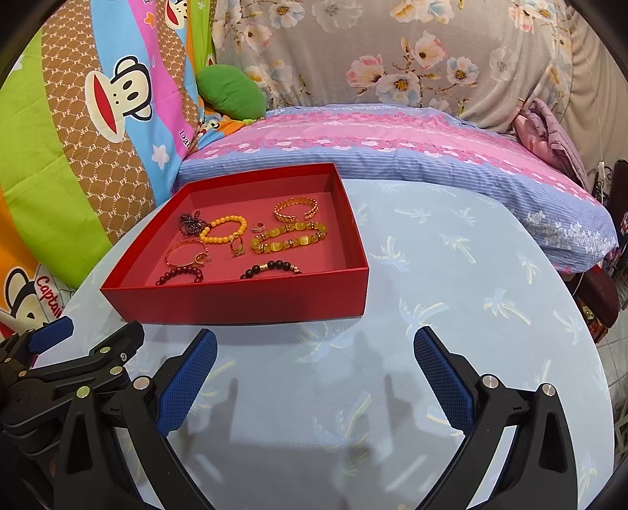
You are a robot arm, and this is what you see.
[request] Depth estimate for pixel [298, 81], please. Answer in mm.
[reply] About 933 mm.
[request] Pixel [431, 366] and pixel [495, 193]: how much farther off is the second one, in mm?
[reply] About 292 mm.
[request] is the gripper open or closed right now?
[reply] it's open.
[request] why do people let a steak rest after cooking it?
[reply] resting helps the meat hold onto its juices when you cut it.
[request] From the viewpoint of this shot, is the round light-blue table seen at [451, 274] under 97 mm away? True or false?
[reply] False.
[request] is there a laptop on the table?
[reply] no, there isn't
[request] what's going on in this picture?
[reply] a robot gripper is over a table with a pale blue patterned cover, where an open box of bracelets and other jewelry sits, with a bed and colorful curtains behind it.
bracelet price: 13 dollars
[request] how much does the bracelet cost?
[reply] 13 dollars
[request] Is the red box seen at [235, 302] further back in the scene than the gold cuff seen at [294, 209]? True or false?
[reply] False.
